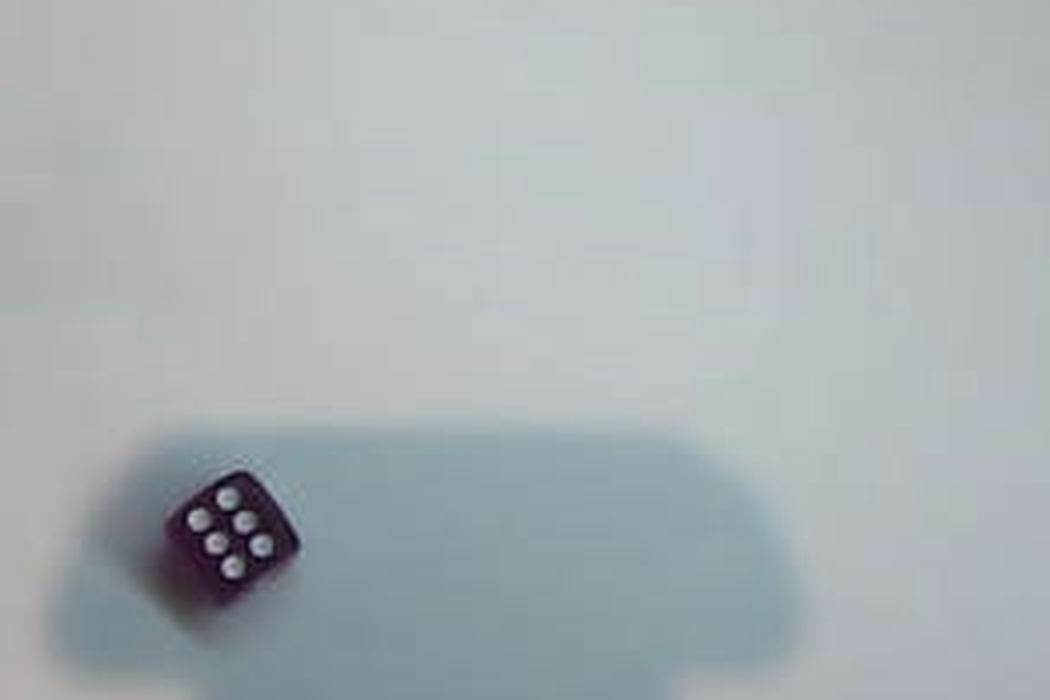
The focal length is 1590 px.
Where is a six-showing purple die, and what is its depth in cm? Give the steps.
Location: (232, 537)
Endpoints: (187, 565), (276, 502)
Size in the image = sqrt((276 - 187)^2 + (565 - 502)^2) = 109 px
Real size ≈ 1.2 cm
Depth = focal length * real size / size in the image = 1590 * 1.2 / 109 = 17.5 cm
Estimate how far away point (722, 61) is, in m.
0.22
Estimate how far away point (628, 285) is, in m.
0.21
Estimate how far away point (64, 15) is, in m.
0.21
